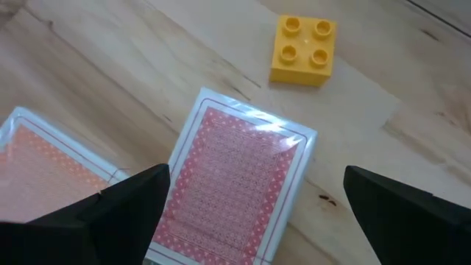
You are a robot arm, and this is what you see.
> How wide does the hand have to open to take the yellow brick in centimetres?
3.1 centimeters
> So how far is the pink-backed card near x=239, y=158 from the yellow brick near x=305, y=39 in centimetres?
7.2 centimeters
